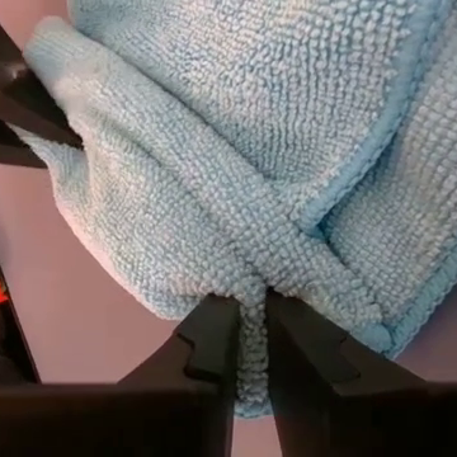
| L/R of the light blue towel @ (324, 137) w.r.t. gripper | right |
